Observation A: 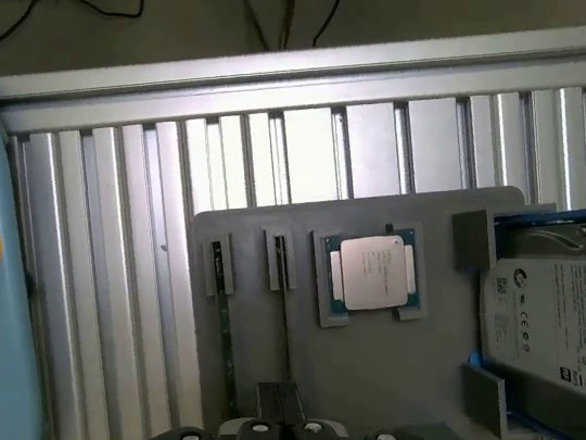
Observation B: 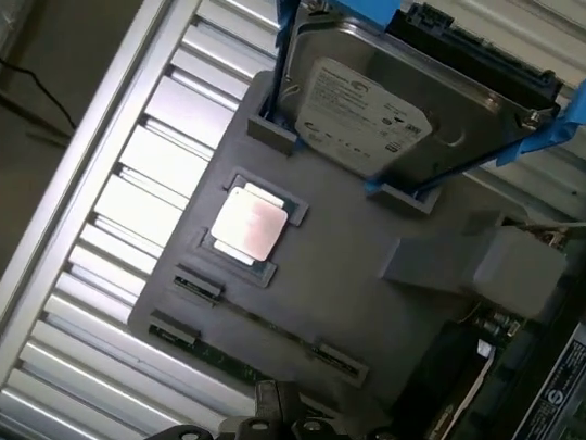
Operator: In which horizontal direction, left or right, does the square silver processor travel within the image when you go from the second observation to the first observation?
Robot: right
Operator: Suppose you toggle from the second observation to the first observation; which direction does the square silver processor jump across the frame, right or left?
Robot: right
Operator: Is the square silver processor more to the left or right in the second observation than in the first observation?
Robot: left
